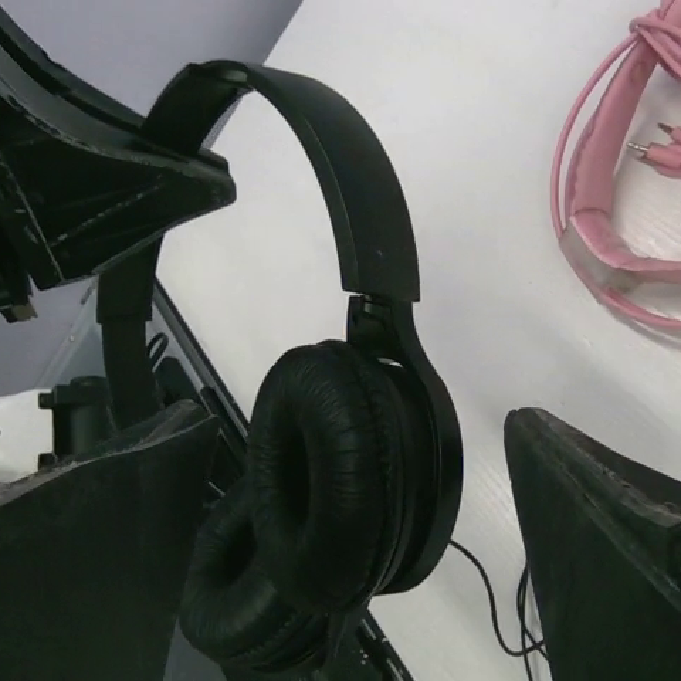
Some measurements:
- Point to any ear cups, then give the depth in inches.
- (331, 490), 5.9 inches
